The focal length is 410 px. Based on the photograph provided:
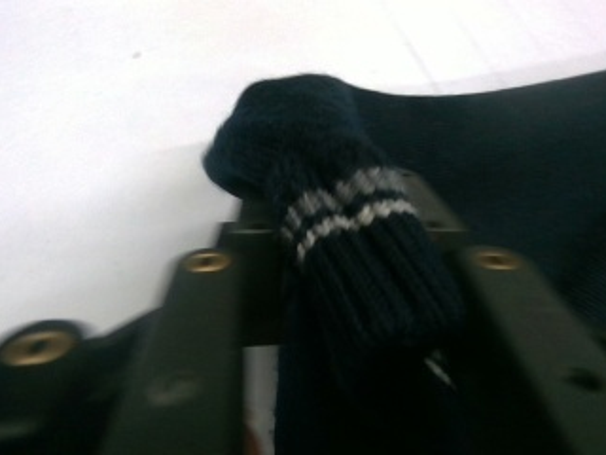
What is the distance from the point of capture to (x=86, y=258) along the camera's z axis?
0.121 m

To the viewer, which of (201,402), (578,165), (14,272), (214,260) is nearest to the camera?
(201,402)

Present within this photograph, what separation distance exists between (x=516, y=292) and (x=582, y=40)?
18.2 centimetres

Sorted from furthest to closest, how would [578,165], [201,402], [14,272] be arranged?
[578,165], [14,272], [201,402]

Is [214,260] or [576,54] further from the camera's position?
[576,54]

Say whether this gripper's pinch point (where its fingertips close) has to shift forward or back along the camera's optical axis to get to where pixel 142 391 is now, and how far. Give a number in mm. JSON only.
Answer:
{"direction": "back", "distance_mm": 58}

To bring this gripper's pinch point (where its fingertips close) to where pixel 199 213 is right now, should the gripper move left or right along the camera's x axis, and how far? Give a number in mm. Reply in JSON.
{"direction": "left", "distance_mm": 38}

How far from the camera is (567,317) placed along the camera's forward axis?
6.2 cm

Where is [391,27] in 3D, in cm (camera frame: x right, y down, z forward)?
(3.9, -8.8, 18.0)

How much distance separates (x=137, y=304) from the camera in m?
0.116

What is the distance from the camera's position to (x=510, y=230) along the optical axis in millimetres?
140

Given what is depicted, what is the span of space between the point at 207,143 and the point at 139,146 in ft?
0.075

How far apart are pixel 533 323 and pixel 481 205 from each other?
0.091 m

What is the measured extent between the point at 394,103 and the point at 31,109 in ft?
0.429

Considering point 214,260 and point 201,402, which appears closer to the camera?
point 201,402

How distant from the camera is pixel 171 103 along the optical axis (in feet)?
0.491

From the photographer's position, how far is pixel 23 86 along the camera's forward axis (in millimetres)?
148

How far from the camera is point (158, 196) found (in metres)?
0.132

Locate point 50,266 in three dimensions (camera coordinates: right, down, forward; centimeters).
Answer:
(-7.3, 1.1, 11.9)

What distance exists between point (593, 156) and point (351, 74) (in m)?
0.100

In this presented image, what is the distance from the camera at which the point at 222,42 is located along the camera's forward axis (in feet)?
0.546

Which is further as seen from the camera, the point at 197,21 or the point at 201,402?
the point at 197,21

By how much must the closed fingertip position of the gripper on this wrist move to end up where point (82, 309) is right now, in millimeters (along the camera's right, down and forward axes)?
(-67, 27, 6)

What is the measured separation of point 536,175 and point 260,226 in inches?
4.53

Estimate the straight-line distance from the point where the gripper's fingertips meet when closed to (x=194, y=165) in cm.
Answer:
5.5

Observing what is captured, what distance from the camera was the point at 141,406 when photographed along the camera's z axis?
4.8 centimetres

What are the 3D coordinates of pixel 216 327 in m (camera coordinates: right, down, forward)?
(-0.013, 0.015, 0.061)
